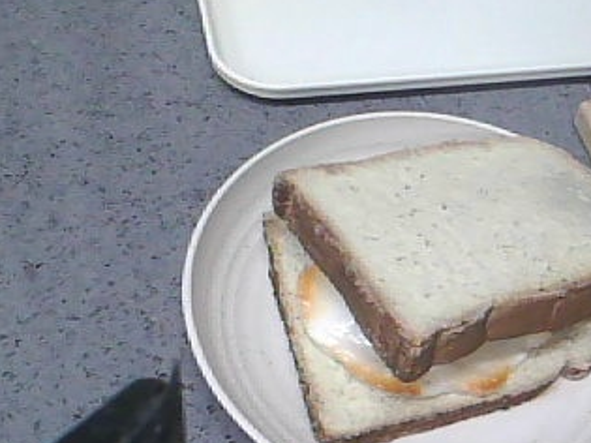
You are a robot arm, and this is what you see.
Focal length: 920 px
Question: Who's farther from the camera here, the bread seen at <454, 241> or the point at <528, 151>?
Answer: point at <528, 151>

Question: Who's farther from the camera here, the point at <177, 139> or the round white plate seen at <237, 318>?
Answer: point at <177, 139>

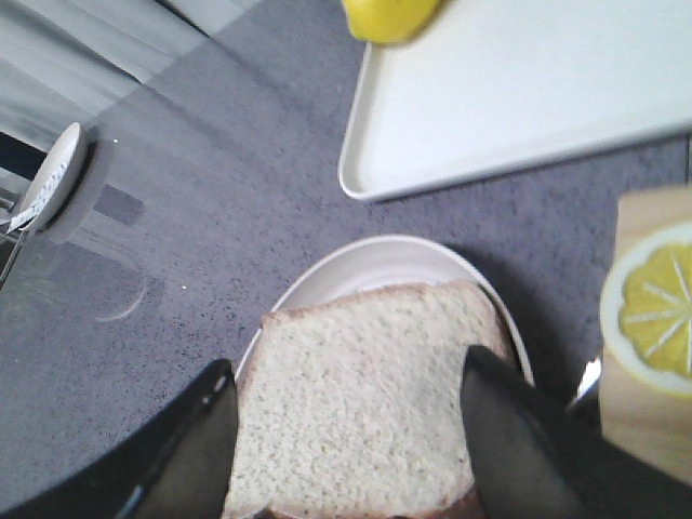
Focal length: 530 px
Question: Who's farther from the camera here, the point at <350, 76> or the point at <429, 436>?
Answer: point at <350, 76>

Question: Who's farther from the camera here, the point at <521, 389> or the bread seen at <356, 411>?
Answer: bread seen at <356, 411>

